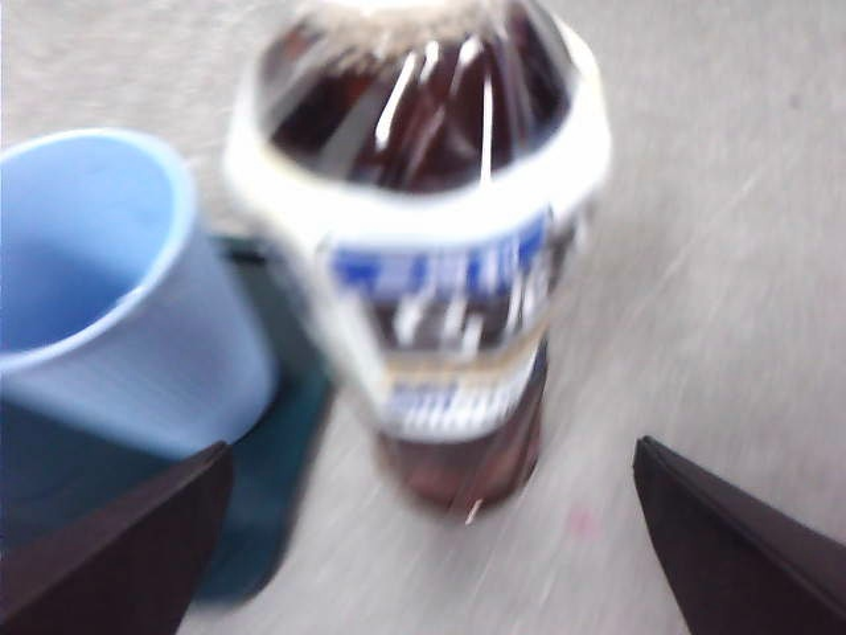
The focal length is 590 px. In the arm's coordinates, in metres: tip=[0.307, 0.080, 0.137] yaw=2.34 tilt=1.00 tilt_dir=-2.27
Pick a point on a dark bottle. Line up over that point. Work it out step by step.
Dark bottle: at (436, 253)
Going straight down, the gripper lands at: (481, 580)
Error right in the image ≈ 0.007 m (measured parallel to the ground, though from here the point appears left of the landing spot)
Error up in the image ≈ 0.007 m
Image right, in the arm's axes = (cos(yaw), sin(yaw)) = (cos(2.34), sin(2.34)) = (-0.696, 0.718)
Image up, in the arm's axes = (-sin(yaw), cos(yaw)) = (-0.718, -0.696)
Move = error right * image right + error up * image up = 0.007 * (-0.696, 0.718) + 0.007 * (-0.718, -0.696) = (-0.010, 0.000) m
Target = tip + move = (0.307, 0.080) + (-0.010, 0.000) = (0.297, 0.080) m
Distance to move = sqrt((-0.010)^2 + 0.000^2) = 0.010 m
Lined up to begin with (within 0.02 m)? 0.010 < 0.02, so yes
